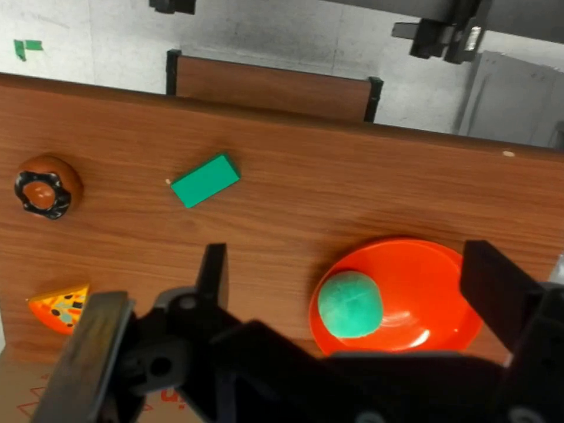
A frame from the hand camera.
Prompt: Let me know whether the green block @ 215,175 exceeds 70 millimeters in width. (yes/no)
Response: no

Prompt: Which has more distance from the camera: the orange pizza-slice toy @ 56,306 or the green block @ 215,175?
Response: the orange pizza-slice toy

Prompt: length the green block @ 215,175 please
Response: about 63 millimeters

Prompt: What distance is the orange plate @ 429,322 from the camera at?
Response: about 477 millimeters

